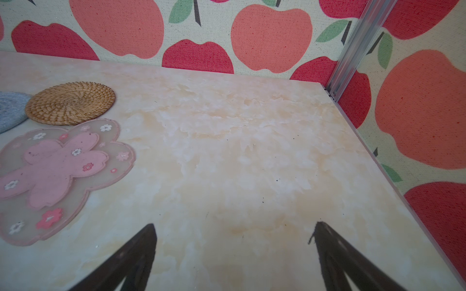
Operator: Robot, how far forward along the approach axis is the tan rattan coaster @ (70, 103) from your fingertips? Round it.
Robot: 8 inches
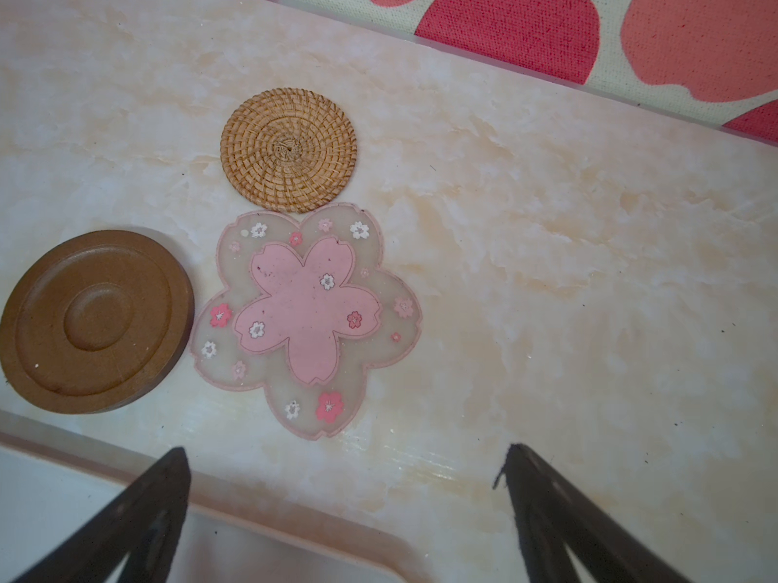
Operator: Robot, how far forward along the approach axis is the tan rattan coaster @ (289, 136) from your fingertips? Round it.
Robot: 9 inches
